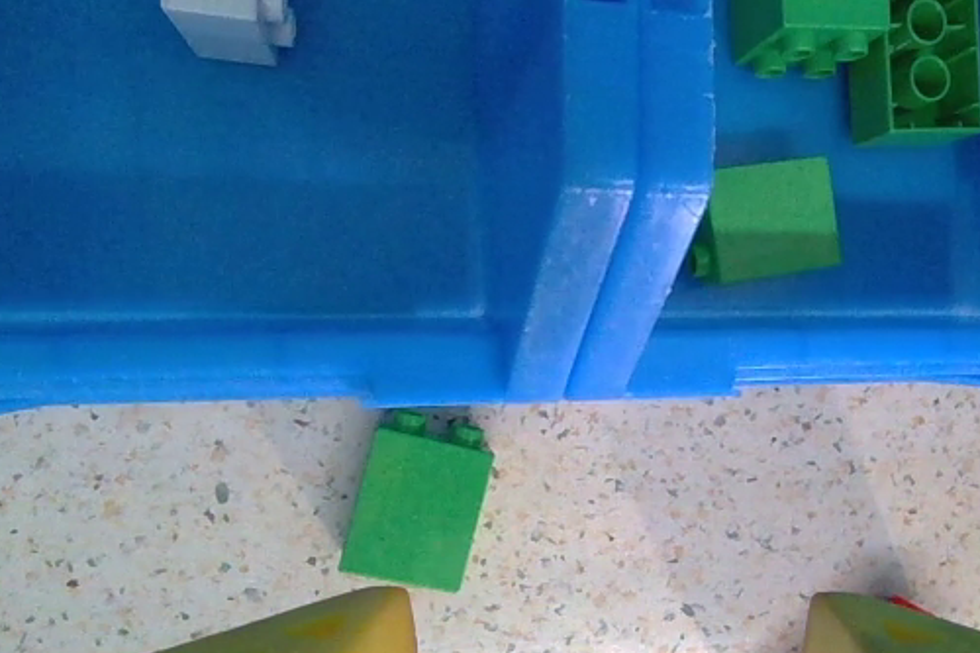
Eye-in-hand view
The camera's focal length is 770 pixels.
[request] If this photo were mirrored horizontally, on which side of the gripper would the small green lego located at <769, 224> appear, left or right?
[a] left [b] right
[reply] a
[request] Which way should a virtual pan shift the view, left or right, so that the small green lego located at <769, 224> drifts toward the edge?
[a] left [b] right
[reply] a
